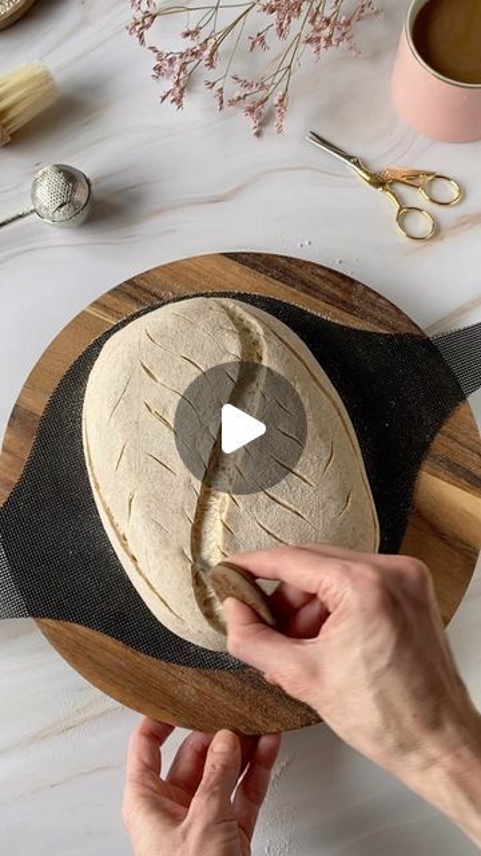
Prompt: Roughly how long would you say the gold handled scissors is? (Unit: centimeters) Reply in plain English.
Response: close to 12.0 cm

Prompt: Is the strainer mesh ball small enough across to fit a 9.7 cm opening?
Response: Yes

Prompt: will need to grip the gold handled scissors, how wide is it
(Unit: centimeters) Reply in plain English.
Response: 4.1 cm, roughly.

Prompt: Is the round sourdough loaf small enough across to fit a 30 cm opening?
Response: Yes

